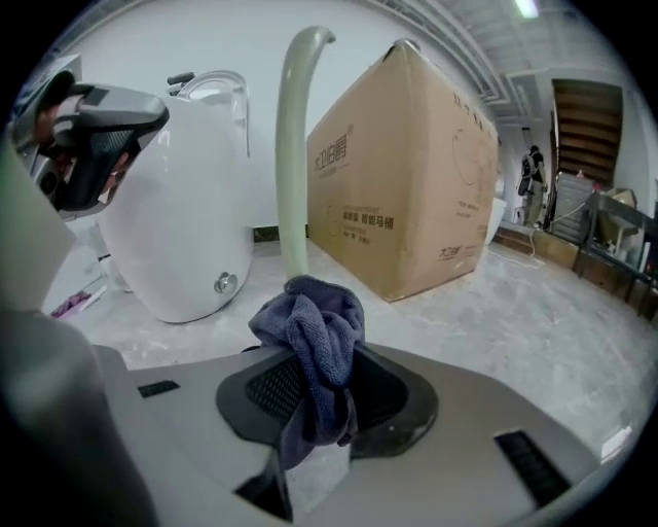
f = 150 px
Q1. Could you check which is nearer to the camera, point (304,308) or point (206,343)?
A1. Point (304,308)

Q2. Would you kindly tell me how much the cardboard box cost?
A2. I'm afraid the photo can't tell me what it cost.

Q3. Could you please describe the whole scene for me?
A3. A wide fisheye view shows a room with pale walls and a shiny grey floor, where a glossy white rounded object and a large cardboard box stand close by. A bluish cloth is held at the gripper in the foreground, with a curved pale green bar rising behind it. Farther back on the right, someone stands near a staircase opening and some dark furniture.

Q4. What is the distance between the camera and the dark blue cloth at (307,323), in inches?
A4. 3.4 inches

Q5. please estimate depth for point (398,231)
(Unit: inches)
A5. 12.7 inches

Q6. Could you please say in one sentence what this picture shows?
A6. It shows a gripper holding a blue-grey cloth in front of a white rounded object and a big cardboard box in an indoor space.

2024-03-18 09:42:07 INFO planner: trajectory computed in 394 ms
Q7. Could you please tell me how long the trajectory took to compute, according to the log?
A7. 394 ms

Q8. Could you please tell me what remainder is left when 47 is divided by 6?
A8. The remainder is 5.

